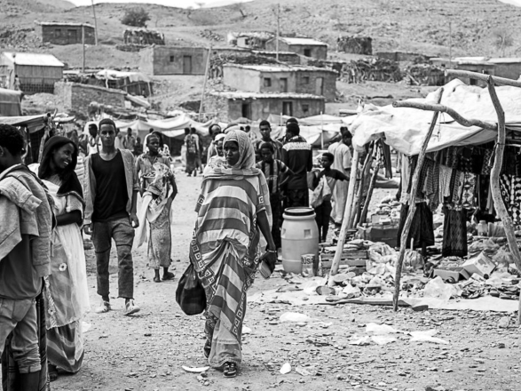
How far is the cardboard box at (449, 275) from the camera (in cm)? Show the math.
Edge pixels: (432, 275), (470, 274)
Physical size ≈ 39.2 cm
Size in pixels = √((470 − 432)² + (275 − 274)²) = 38 px
Focal length ≈ 770 px
Distance = focal length × physical size / size in pixels = 770 × 39.2 / 38 = 794.3 cm
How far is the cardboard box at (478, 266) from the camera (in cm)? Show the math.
Edge pixels: (468, 259), (487, 277)
Physical size ≈ 28.1 cm
Size in pixels = √((487 − 468)² + (277 − 259)²) = 26 px
Distance = focal length × physical size / size in pixels = 770 × 28.1 / 26 = 832.2 cm
